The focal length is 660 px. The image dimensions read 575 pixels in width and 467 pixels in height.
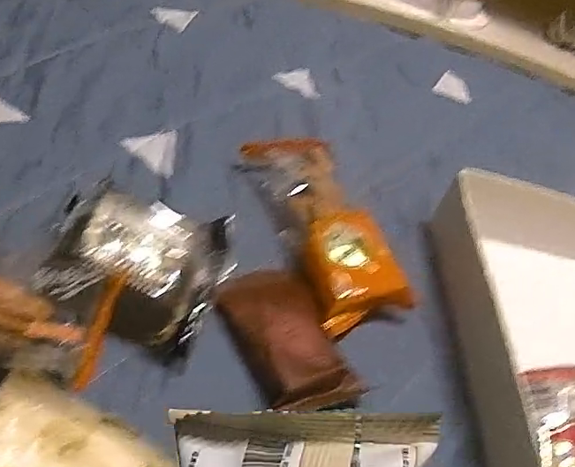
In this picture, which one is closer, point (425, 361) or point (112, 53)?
point (425, 361)

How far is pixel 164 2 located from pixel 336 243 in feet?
0.925

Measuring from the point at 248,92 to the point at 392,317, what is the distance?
0.196m

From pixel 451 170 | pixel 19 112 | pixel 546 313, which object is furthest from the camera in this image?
pixel 451 170

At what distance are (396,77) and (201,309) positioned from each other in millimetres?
332

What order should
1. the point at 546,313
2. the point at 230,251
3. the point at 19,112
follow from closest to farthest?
the point at 230,251
the point at 19,112
the point at 546,313

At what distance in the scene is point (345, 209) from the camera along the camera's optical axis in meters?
0.378

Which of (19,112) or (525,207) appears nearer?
(19,112)

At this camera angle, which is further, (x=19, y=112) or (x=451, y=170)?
(x=451, y=170)

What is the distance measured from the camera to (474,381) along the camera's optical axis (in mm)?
347

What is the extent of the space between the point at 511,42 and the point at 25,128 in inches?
21.61

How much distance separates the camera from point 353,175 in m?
0.442

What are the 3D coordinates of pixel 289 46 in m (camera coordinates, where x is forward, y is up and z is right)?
(0.531, 0.156, 0.001)

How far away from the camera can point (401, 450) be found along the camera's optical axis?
134mm

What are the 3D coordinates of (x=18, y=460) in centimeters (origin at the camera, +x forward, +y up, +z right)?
(22.1, -8.1, -10.1)

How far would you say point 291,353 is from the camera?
0.313m

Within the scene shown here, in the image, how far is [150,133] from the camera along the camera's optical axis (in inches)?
15.69

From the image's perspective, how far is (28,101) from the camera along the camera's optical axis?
38.1cm

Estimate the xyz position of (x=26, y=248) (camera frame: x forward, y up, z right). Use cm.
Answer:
(30.9, -0.4, -12.8)

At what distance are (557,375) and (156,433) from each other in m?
0.220

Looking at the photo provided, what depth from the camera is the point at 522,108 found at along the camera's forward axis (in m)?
0.601

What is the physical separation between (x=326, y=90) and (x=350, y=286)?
21.4cm

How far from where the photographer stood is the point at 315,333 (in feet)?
1.074
